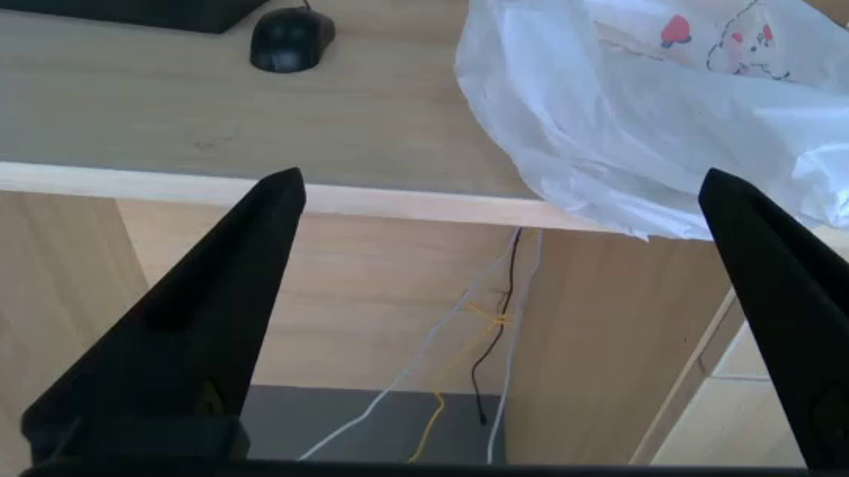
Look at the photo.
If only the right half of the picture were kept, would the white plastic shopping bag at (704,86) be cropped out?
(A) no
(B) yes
(A)
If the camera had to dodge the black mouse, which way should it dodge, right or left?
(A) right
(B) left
(A)
